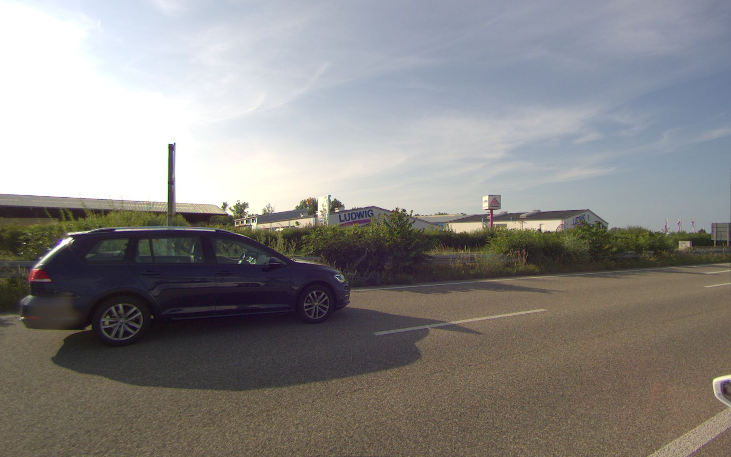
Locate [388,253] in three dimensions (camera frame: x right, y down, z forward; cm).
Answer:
(65, 66, 1174)

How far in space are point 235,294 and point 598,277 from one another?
11.7m

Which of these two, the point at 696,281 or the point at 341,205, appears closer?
the point at 696,281

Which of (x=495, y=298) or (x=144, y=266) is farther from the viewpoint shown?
(x=495, y=298)

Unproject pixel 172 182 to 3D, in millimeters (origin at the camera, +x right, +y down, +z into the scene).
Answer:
(-4815, -1143, 9229)

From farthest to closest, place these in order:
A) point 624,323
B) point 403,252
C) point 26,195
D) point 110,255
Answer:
point 26,195 → point 403,252 → point 624,323 → point 110,255

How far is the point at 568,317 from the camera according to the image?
21.5ft

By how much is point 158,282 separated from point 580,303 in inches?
307

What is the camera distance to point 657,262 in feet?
60.7

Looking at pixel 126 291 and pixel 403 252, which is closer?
pixel 126 291

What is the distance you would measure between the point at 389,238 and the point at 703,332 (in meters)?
7.79

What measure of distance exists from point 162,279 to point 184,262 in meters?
0.36

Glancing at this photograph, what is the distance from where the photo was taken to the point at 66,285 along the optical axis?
14.4 feet

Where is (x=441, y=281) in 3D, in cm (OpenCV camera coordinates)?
(206, 136, 1052)

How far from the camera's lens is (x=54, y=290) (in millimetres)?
4326

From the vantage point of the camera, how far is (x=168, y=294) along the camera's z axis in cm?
489

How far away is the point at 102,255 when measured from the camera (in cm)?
570

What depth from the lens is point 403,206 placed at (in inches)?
473

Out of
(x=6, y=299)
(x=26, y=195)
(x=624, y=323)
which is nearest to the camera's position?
(x=6, y=299)

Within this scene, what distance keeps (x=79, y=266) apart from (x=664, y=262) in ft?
78.3

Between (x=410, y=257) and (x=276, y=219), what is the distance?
206ft

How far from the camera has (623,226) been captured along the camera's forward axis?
56547mm

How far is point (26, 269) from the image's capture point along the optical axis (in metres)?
4.24
